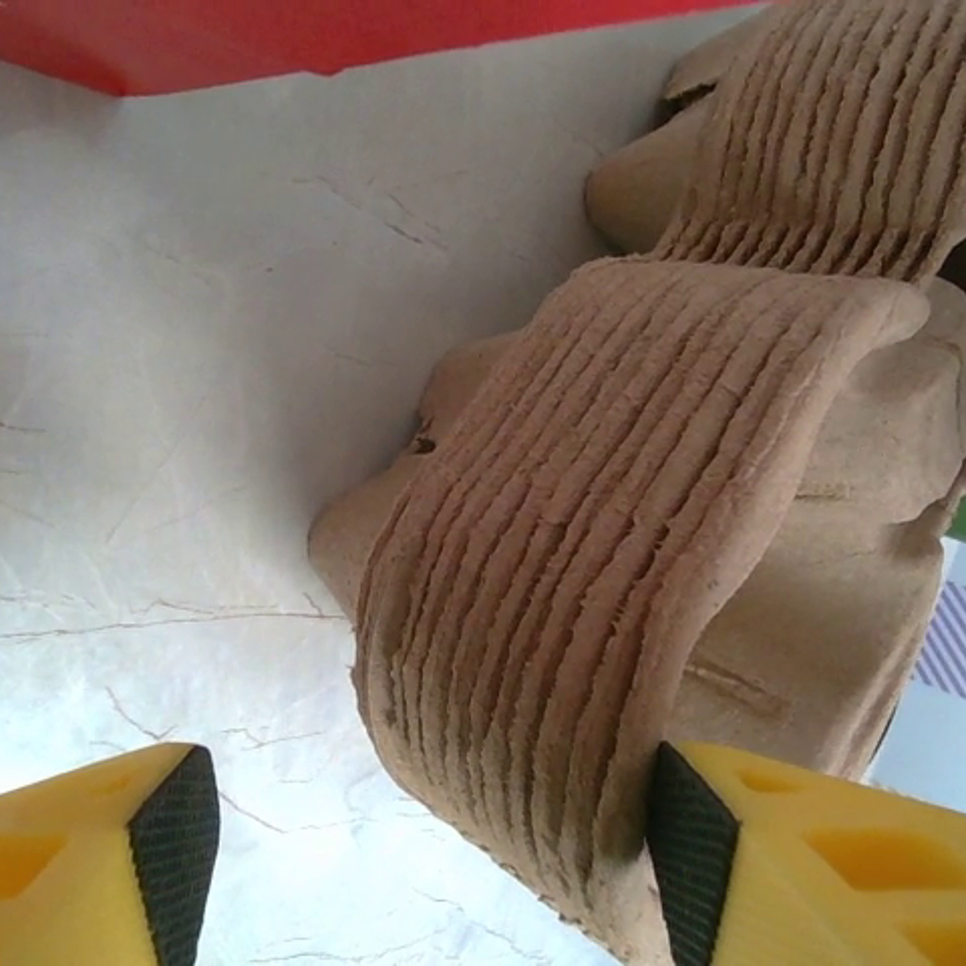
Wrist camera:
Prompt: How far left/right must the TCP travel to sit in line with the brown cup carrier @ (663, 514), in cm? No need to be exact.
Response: Right 3 centimetres

